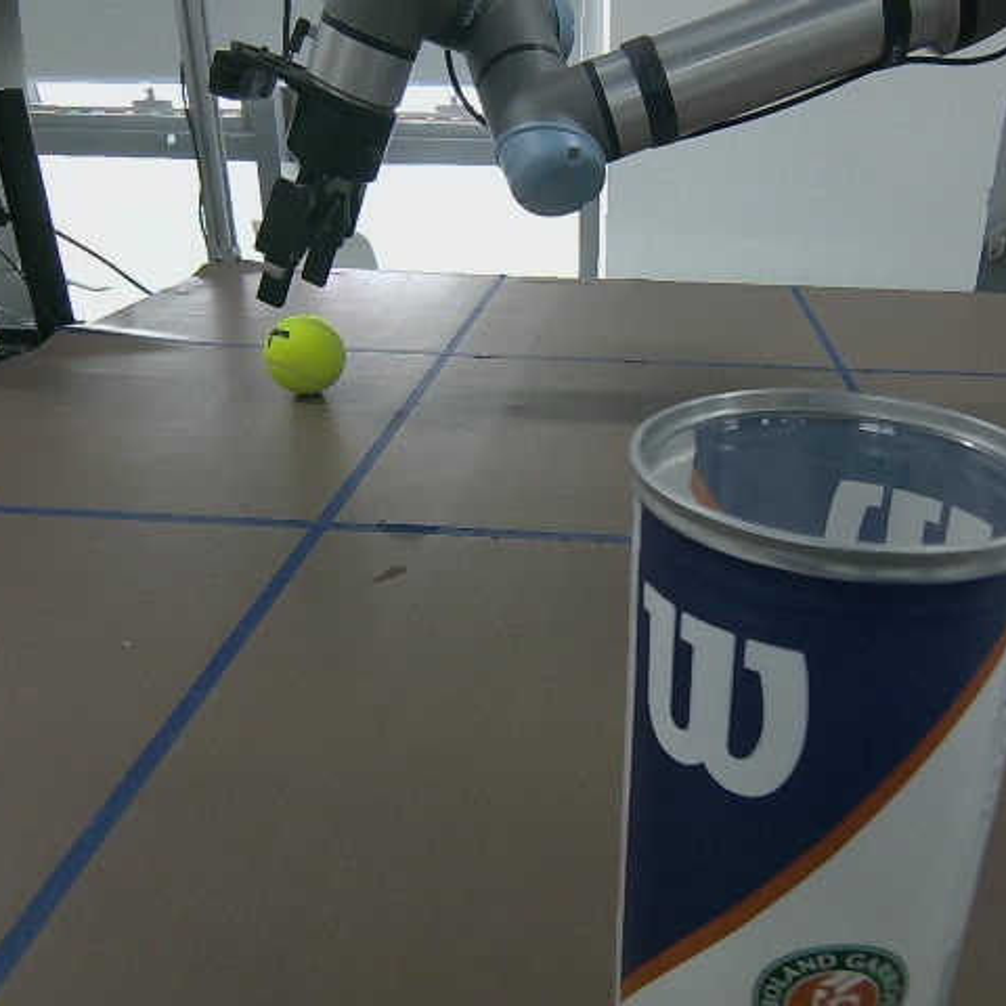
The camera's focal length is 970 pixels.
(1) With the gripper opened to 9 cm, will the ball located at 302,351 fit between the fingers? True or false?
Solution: true
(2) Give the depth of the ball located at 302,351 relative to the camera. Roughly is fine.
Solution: Roughly 82 cm.
